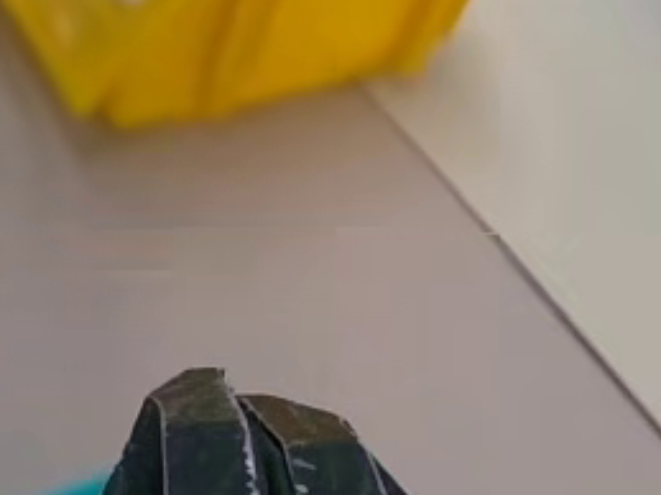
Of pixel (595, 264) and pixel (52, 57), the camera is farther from pixel (595, 264).
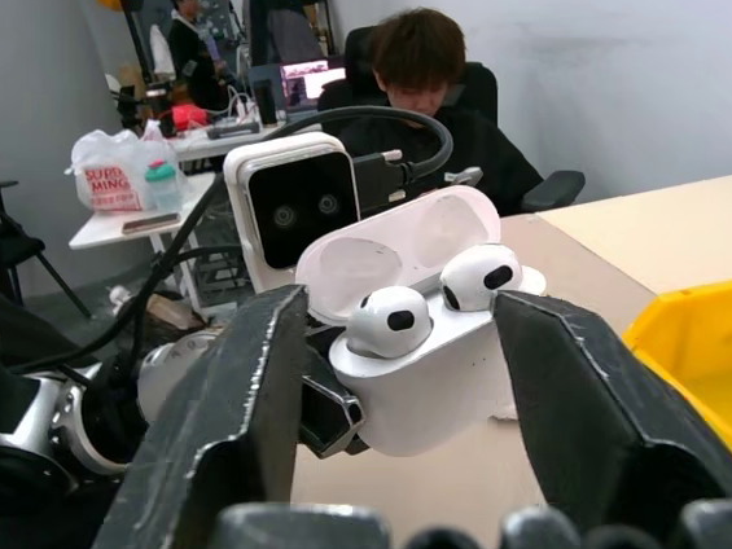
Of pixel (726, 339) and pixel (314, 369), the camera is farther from pixel (726, 339).
